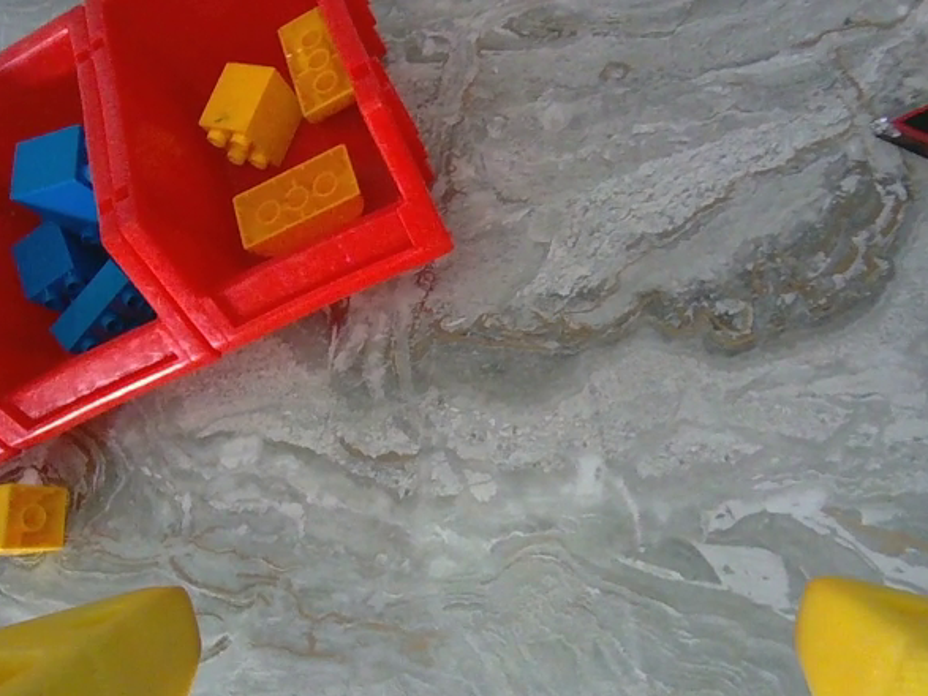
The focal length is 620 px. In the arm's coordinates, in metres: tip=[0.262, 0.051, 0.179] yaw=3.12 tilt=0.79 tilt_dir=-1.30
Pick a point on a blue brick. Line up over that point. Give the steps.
Blue brick: pixel (57, 264)
Where the gripper would land: (610, 588)
Gap right in the picture ≈ -0.268 m
Gap up in the picture ≈ 0.162 m
Picture right, in the arm's axes = (cos(yaw), sin(yaw)) = (cos(3.12), sin(3.12)) = (-1.000, 0.022)
Picture up, in the arm's axes = (-sin(yaw), cos(yaw)) = (-0.022, -1.000)
Move = gap right × picture right + gap up × picture up = -0.268 × (-1.000, 0.022) + 0.162 × (-0.022, -1.000) = (0.264, -0.168) m
Target = tip + move = (0.262, 0.051) + (0.264, -0.168) = (0.526, -0.117) m
Length of the move = √(0.264² + (-0.168)²) = 0.313 m
Lined up before the move (within 0.02 m)? 0.313 ≥ 0.02, so no
